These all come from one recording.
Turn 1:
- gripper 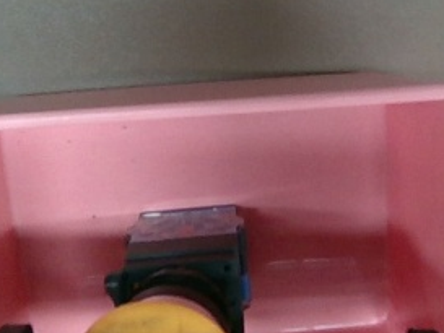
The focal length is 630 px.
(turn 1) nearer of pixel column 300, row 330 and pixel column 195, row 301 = Pixel column 195, row 301
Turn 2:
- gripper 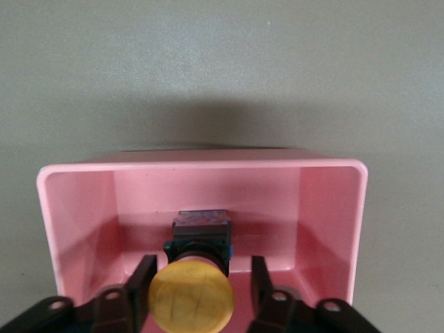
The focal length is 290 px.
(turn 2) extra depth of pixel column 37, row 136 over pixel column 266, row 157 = 4.0 centimeters
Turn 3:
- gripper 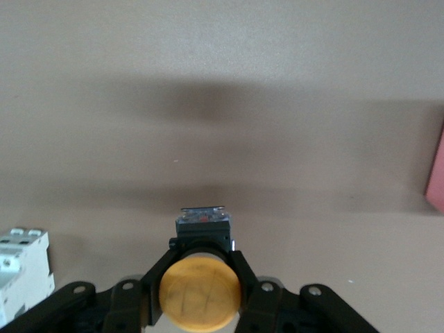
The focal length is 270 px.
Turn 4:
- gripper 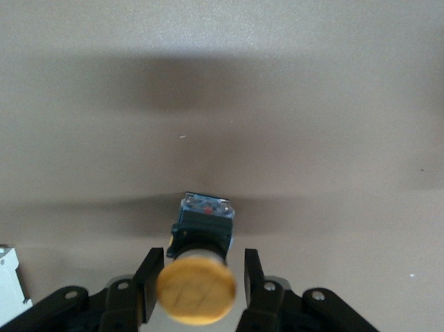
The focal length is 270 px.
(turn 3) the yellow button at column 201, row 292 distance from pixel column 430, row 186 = 26.0 centimeters
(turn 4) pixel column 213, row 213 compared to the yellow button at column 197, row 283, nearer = The yellow button at column 197, row 283
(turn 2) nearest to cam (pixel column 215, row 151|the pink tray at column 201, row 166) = The pink tray at column 201, row 166
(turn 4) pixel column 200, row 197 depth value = 18.5 centimeters
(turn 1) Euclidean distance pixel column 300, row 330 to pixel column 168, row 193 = 6.8 centimeters
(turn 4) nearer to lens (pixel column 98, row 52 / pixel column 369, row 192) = Pixel column 98, row 52
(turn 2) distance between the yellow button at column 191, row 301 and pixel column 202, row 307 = 0.6 centimeters
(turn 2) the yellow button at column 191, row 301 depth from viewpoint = 12.0 centimeters
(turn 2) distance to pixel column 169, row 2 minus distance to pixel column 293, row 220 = -3.5 centimeters
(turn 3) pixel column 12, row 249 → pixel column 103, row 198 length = 8.5 centimeters
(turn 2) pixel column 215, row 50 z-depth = 17.4 centimeters
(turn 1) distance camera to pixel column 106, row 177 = 20.8 centimeters
